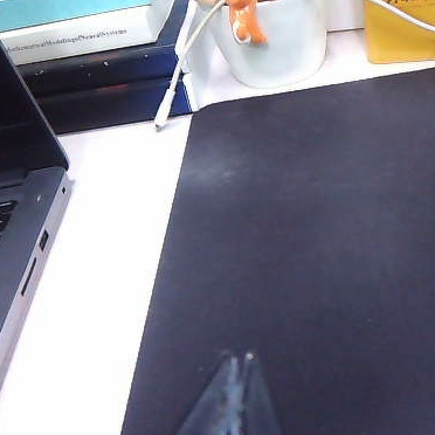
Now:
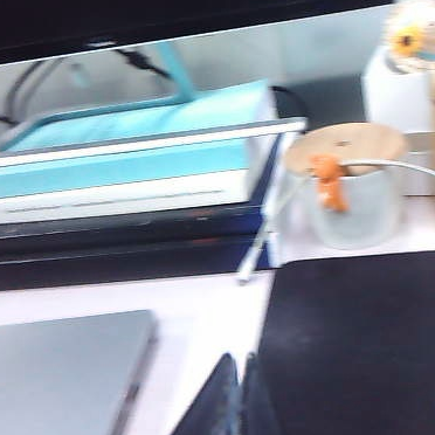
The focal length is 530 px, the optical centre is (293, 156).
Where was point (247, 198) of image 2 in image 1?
[154, 38]
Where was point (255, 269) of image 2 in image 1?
[171, 114]
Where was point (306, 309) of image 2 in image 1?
[227, 146]
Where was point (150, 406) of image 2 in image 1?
[63, 253]
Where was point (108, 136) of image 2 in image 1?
out of view
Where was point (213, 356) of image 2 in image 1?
[129, 200]
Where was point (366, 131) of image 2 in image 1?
out of view
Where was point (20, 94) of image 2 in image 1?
out of view
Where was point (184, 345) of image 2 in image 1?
[97, 193]
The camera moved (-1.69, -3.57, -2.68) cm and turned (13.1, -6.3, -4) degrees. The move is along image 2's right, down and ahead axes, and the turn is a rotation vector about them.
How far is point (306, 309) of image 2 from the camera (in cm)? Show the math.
Same point in image 1: (227, 146)
Lens distortion: small
With the camera's turn undone = (227, 146) rotated by (-13.1, 6.3, 4) degrees = (282, 266)
Disparity in y = 266 - 309 = -43 px
Pixels from centre = 266 - 156 = 110 px
Depth = (focal length × move down - pixels from centre × move ahead) / disparity = (530 × (-3.57) - 110 × (-2.68)) / (-43) = (-1892.1 - (-294.8)) / (-43) = -1597.3 / (-43) = 37.1 cm
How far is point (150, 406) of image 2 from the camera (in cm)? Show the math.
Same point in image 1: (63, 253)
Lens distortion: small
With the camera's turn undone = (63, 253) rotated by (-13.1, 6.3, 4) degrees = (106, 364)
Disparity in x = 106 - 150 = -44 px
Pixels from centre = 106 - 293 = -187 px
Depth = (focal length × move right - pixels from centre × move ahead) / disparity = (530 × (-1.69) - (-187) × (-2.68)) / (-44) = (-895.7 - 501.16) / (-44) = -1396.86 / (-44) = 31.7 cm
